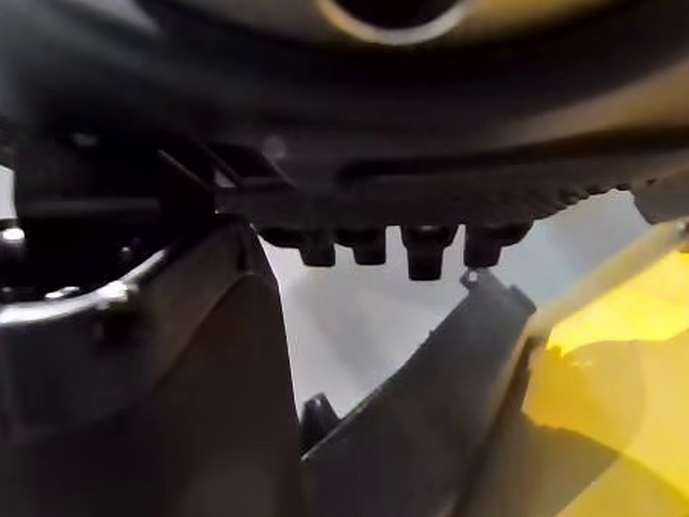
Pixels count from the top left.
How far into the scene is the spot at pixel [601, 485], counting from the camera?
A) 0.06 metres
B) 0.11 metres
C) 0.19 metres
B) 0.11 metres
What's the straight distance from the spot at pixel [637, 461] over to the spot at pixel [270, 476]?
A) 0.05 metres
B) 0.10 metres
C) 0.20 metres
B) 0.10 metres
how far away is the spot at pixel [637, 461] from the camera in this shot
A) 0.05 metres
B) 0.01 metres
C) 0.11 metres
D) 0.02 metres
C) 0.11 metres
